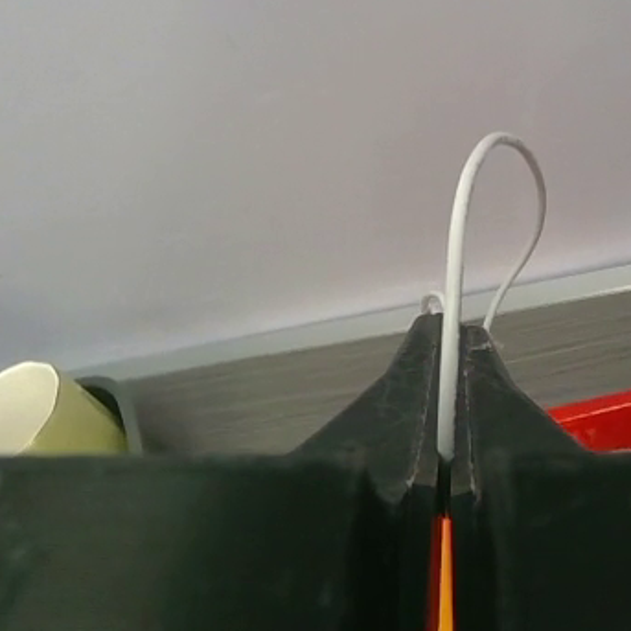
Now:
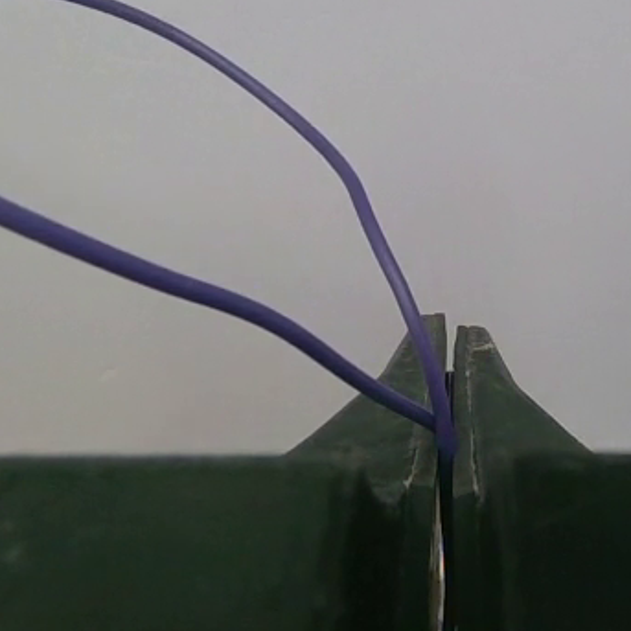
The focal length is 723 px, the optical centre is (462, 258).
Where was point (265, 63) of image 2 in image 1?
out of view
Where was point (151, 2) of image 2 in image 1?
out of view
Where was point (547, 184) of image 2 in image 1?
out of view
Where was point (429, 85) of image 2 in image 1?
out of view
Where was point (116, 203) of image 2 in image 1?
out of view
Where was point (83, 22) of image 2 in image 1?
out of view
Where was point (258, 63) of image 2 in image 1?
out of view
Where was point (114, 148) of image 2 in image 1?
out of view
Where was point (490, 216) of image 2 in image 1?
out of view
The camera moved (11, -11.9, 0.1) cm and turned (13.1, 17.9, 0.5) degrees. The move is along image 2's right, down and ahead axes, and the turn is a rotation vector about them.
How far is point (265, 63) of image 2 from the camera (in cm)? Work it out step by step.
Match in image 1: out of view, so can't triangulate
Depth ≈ 30.4 cm
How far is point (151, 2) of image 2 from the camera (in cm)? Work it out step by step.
Match in image 1: out of view, so can't triangulate
Depth ≈ 28.1 cm
